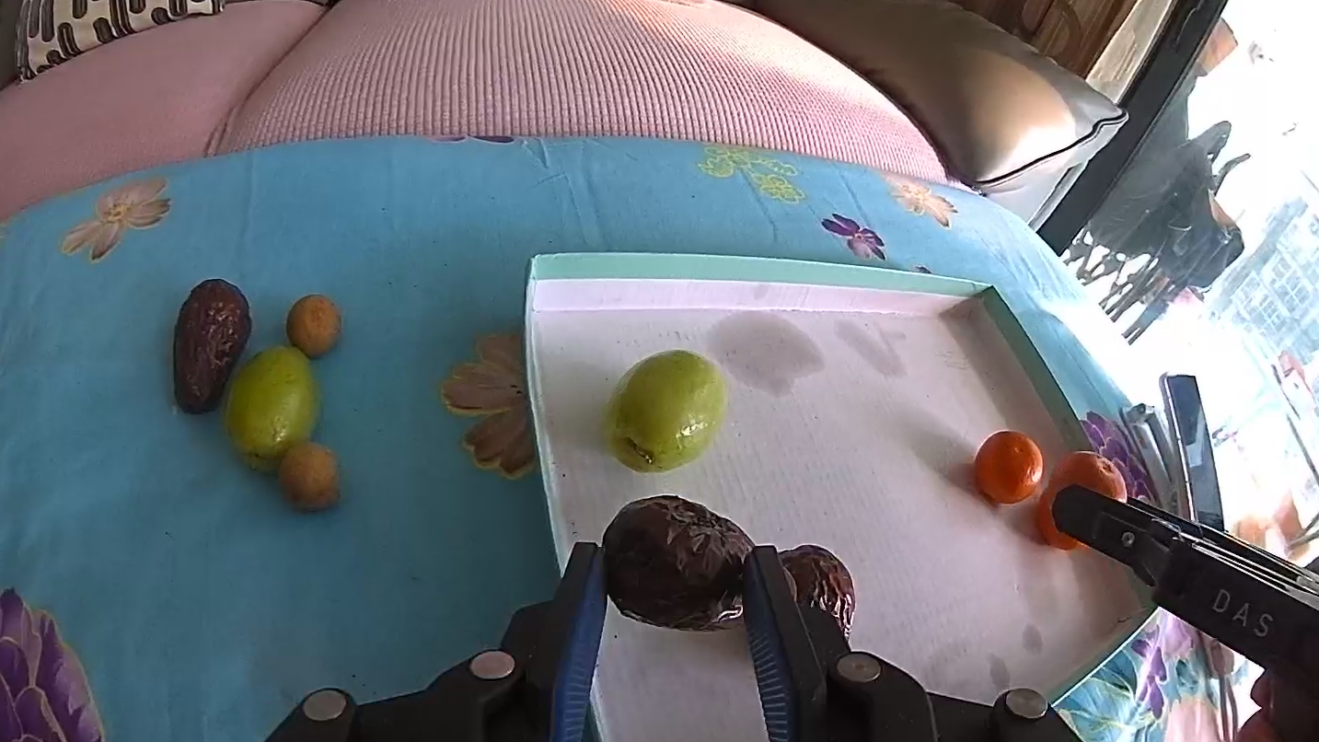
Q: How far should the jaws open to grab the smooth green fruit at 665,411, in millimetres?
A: The smooth green fruit at 665,411: about 38 millimetres.
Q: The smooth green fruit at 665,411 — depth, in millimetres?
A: Looks like 189 millimetres.
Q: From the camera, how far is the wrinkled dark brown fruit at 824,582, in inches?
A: The depth is 6.6 inches.
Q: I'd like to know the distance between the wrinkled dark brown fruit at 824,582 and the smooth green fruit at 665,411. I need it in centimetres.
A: My estimate is 7.6 centimetres.
